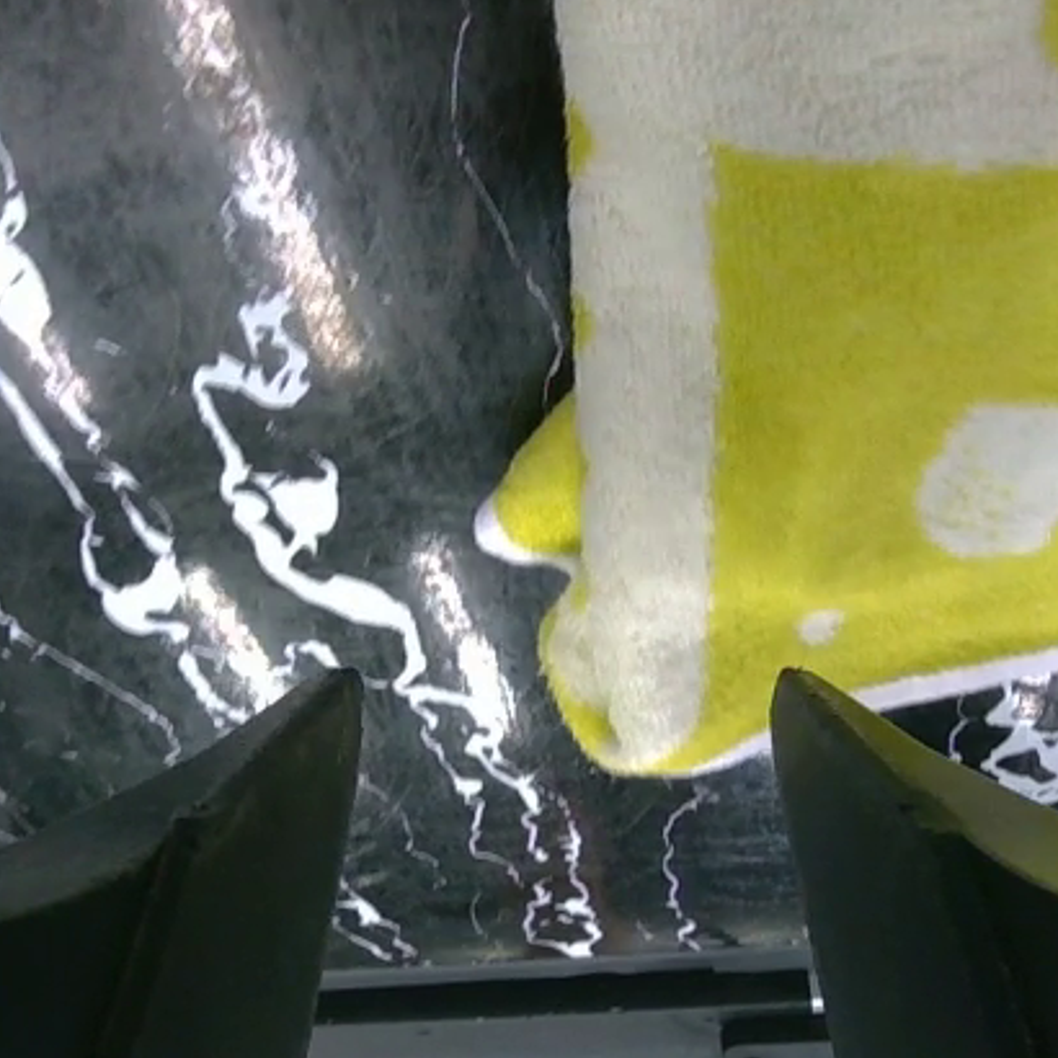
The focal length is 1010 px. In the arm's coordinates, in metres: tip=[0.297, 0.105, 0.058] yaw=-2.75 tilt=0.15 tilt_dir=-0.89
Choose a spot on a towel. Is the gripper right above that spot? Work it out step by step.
Towel: at (968, 339)
Going straight down, the gripper lands at: (569, 597)
Gap right in the image ≈ 0.055 m
Gap up in the image ≈ 0.044 m
Image right, in the arm's axes = (cos(yaw), sin(yaw)) = (cos(-2.75), sin(-2.75)) = (-0.924, -0.382)
Image up, in the arm's axes = (-sin(yaw), cos(yaw)) = (0.382, -0.924)
Move = gap right × image right + gap up × image up = 0.055 × (-0.924, -0.382) + 0.044 × (0.382, -0.924) = (-0.034, -0.062) m
Goal = tip + move = (0.297, 0.105) + (-0.034, -0.062) = (0.263, 0.043) m
Length of the move = √((-0.034)² + (-0.062)²) = 0.071 m
Lined up (within 0.02 m)? 0.071 ≥ 0.02, so no
